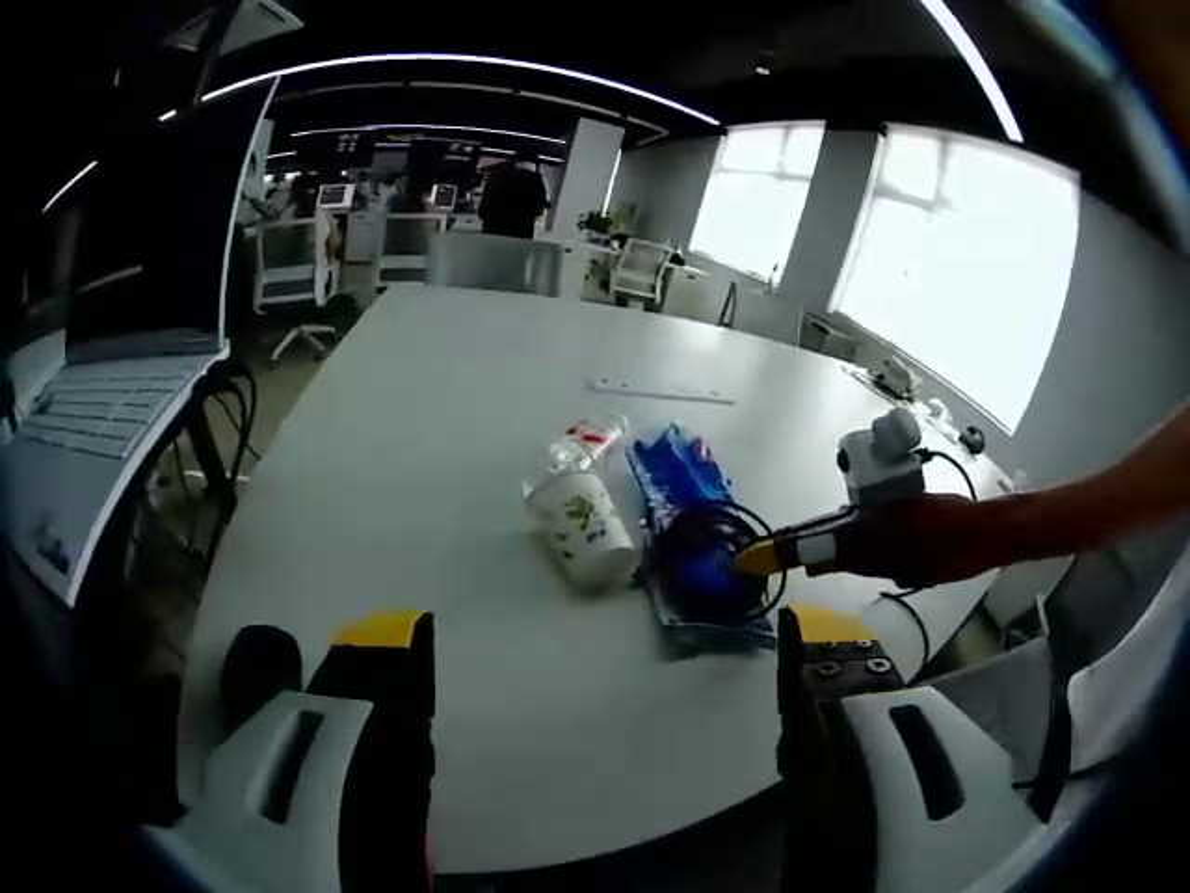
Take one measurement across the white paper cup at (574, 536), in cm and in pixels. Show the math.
Actual size: about 6.1 cm
Endpoints: (550, 550), (618, 514)
Size in the image = sqrt((618 - 550)^2 + (550 - 514)^2) = 77 px
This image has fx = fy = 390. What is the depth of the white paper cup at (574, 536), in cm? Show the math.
Depth = focal length * actual size / size in the image = 390 * 6.1 / 77 = 30.9 cm
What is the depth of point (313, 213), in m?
1.55
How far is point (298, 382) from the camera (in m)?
1.69
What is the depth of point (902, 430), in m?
0.24
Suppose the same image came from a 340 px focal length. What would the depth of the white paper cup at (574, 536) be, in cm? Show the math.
Depth = focal length * actual size / size in the image = 340 * 6.1 / 77 = 26.9 cm
